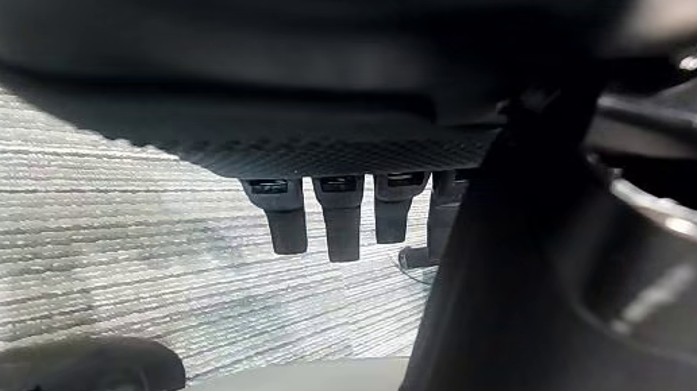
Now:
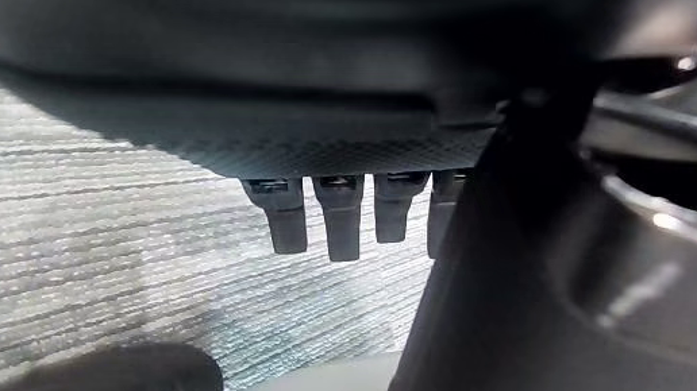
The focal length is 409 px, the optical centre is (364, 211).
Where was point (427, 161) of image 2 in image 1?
on the gripper
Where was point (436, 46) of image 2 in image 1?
on the gripper
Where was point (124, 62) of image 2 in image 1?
on the gripper
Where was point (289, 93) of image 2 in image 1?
on the gripper
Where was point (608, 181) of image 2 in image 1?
on the gripper
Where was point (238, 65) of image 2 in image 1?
on the gripper
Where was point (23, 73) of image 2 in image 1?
on the gripper
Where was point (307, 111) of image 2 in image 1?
on the gripper
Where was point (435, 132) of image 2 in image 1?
on the gripper
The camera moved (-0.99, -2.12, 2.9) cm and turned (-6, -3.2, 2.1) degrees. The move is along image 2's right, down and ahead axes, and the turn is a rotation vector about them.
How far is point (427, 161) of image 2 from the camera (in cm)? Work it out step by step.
In image 1: it moves with the camera, so can't triangulate
Estimated depth: about 8.6 cm
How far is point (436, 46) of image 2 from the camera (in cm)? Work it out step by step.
In image 1: it moves with the camera, so can't triangulate
Estimated depth: about 5.1 cm
